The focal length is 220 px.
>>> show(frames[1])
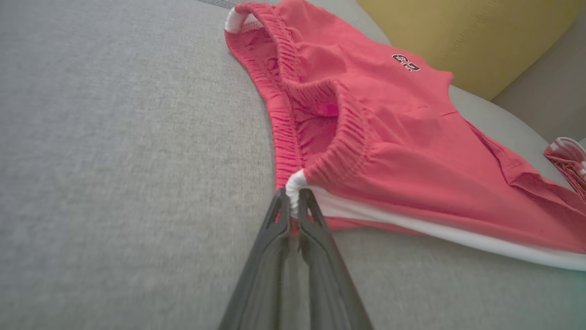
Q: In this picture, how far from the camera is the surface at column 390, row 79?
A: 19.6 centimeters.
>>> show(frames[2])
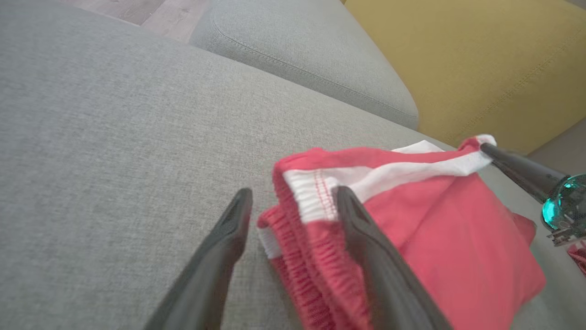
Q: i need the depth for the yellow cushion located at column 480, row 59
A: 50.4 centimeters.
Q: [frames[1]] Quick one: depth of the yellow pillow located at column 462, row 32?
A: 48.4 centimeters.
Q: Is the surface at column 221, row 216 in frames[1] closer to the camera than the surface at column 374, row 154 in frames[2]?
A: Yes.
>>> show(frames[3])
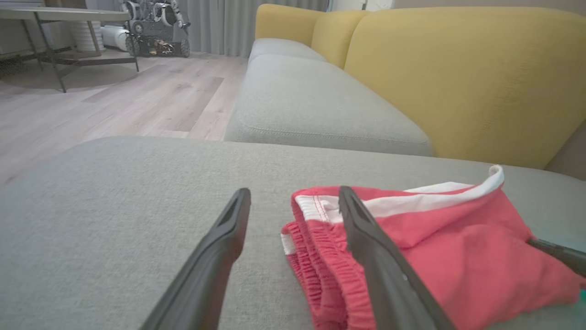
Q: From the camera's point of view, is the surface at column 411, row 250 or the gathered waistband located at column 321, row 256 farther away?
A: The surface at column 411, row 250.
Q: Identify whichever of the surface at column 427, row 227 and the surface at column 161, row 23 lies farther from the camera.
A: The surface at column 161, row 23.
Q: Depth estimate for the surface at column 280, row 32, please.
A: 242.6 centimeters.
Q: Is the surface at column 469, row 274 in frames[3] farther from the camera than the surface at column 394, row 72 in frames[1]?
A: No.
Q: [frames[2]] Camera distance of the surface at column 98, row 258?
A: 9.2 centimeters.
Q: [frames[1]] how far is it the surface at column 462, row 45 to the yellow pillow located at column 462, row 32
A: 2.9 centimeters.
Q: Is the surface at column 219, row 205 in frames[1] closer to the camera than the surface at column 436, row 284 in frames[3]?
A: Yes.
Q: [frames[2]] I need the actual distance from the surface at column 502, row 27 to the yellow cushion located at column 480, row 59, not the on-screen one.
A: 7.5 centimeters.
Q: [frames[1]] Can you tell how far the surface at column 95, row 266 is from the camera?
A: 7.8 centimeters.
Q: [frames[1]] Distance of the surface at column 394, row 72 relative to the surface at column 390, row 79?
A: 1.0 centimeters.
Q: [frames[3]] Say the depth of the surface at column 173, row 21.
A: 259.7 centimeters.
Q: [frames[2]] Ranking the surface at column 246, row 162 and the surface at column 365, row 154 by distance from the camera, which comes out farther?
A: The surface at column 246, row 162.
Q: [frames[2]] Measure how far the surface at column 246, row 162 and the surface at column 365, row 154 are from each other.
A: 7.9 centimeters.
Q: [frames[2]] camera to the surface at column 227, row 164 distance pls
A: 14.9 centimeters.
